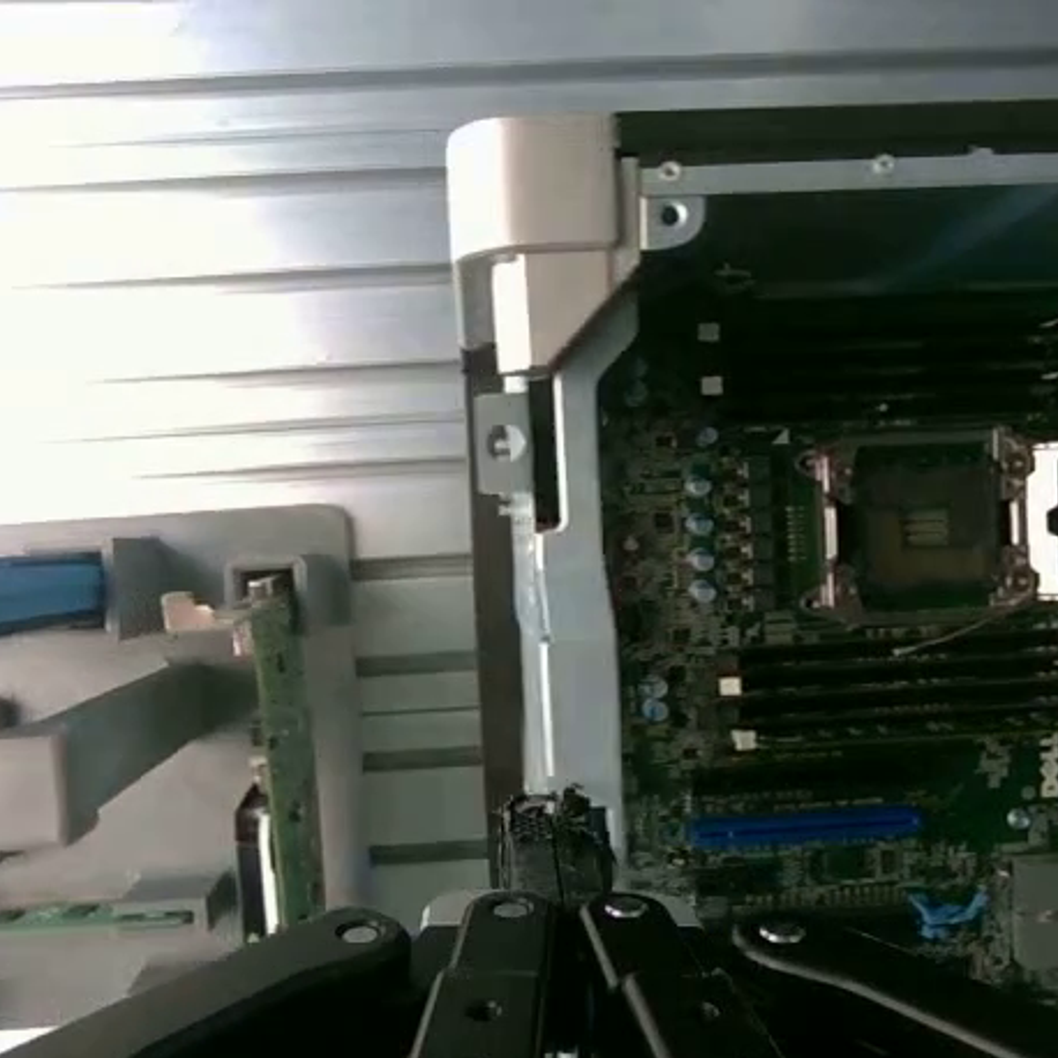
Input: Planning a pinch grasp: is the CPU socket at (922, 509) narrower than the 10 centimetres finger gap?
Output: yes
